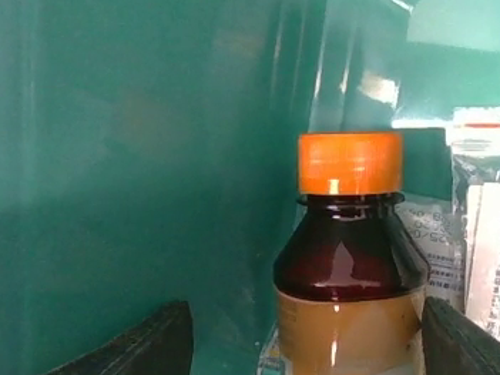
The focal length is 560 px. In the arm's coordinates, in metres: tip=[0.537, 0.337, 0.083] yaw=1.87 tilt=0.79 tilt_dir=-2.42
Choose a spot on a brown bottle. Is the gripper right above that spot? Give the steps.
Brown bottle: pixel (351, 270)
Going straight down, the gripper lands at: (305, 310)
Offset right in the picture ≈ 0.012 m
Offset up in the picture ≈ 0.012 m
Picture right, in the arm's axes = (cos(yaw), sin(yaw)) = (cos(1.87), sin(1.87)) = (-0.295, 0.956)
Picture up, in the arm's axes = (-sin(yaw), cos(yaw)) = (-0.956, -0.295)
Move = offset right × picture right + offset up × picture up = 0.012 × (-0.295, 0.956) + 0.012 × (-0.956, -0.295) = (-0.015, 0.008) m
Target = tip + move = (0.537, 0.337) + (-0.015, 0.008) = (0.522, 0.345) m
Distance to move = √((-0.015)² + 0.008²) = 0.017 m
Lined up (within 0.02 m)? 0.017 < 0.02, so yes
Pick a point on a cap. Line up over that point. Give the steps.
Cap: pixel (348, 163)
Going straight down, the gripper lands at: (305, 310)
Offset right in the picture ≈ 0.010 m
Offset up in the picture ≈ 0.039 m
Picture right, in the arm's axes = (cos(yaw), sin(yaw)) = (cos(1.87), sin(1.87)) = (-0.295, 0.956)
Picture up, in the arm's axes = (-sin(yaw), cos(yaw)) = (-0.956, -0.295)
Move = offset right × picture right + offset up × picture up = 0.010 × (-0.295, 0.956) + 0.039 × (-0.956, -0.295) = (-0.040, -0.002) m
Target = tip + move = (0.537, 0.337) + (-0.040, -0.002) = (0.497, 0.335) m
Distance to move = √((-0.040)² + (-0.002)²) = 0.040 m
Lined up to begin with (within 0.02 m)? 0.040 ≥ 0.02, so no
